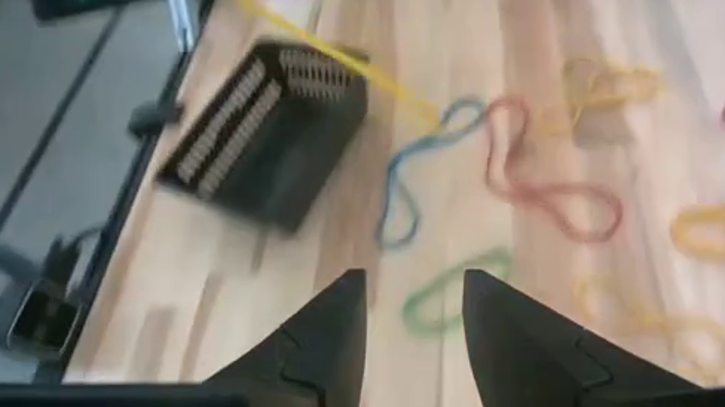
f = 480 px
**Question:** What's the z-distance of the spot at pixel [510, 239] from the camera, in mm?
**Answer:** approx. 308 mm

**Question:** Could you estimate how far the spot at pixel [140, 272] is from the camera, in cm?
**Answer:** approx. 38.0 cm

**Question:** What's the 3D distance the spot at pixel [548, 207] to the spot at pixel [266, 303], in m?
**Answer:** approx. 0.200 m

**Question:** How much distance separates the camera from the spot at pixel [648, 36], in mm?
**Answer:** approx. 361 mm

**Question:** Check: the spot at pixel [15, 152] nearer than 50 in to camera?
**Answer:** no

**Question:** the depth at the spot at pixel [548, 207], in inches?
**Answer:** approx. 12.3 in

